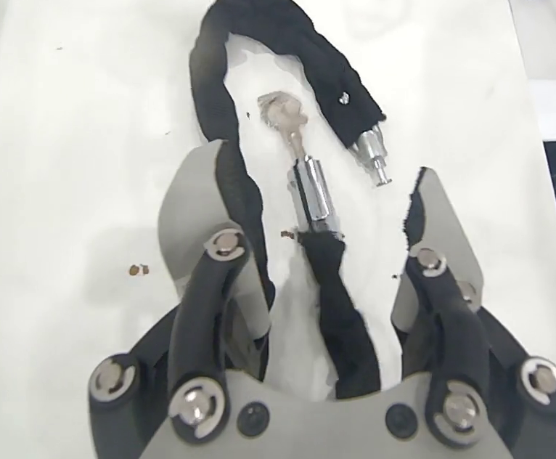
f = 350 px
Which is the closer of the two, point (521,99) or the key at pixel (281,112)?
key at pixel (281,112)
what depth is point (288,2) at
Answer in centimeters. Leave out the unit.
20.6
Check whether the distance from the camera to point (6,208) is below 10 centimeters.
no
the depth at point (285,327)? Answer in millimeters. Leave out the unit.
201
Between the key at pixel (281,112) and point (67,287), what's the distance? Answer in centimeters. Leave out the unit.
14.5
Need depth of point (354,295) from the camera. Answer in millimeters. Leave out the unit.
208
